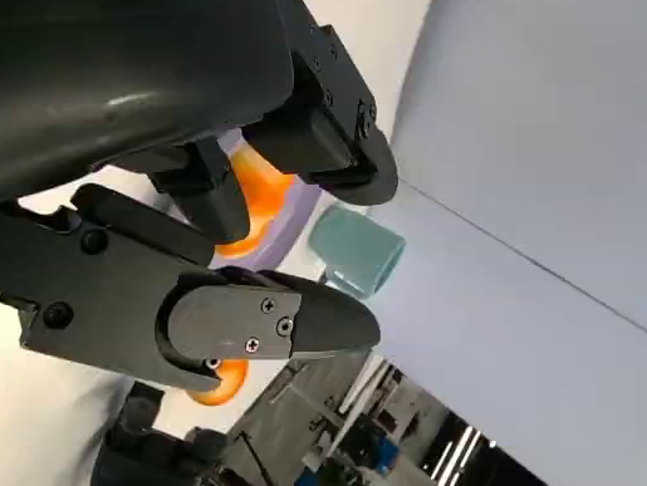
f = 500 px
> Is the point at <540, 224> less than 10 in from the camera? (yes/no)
no
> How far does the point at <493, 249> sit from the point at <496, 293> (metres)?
Best guess: 0.072 m.
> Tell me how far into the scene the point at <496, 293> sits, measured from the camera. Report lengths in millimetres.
The point at <496, 293> sits about 697 mm away.
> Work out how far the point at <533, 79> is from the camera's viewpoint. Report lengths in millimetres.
Around 515 mm.
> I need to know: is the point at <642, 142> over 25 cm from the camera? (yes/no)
yes
